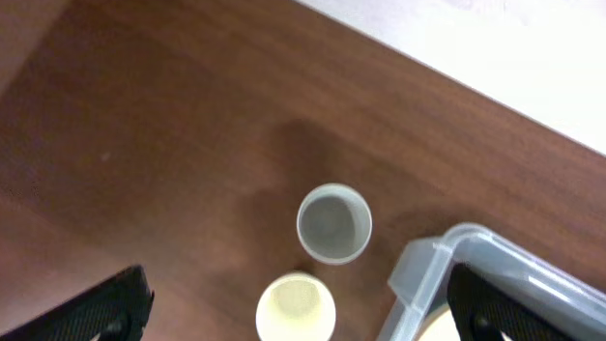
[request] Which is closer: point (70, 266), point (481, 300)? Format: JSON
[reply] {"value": "point (481, 300)"}
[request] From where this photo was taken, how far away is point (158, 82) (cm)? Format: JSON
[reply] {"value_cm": 42.8}
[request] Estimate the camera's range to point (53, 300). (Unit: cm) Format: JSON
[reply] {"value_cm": 38.3}
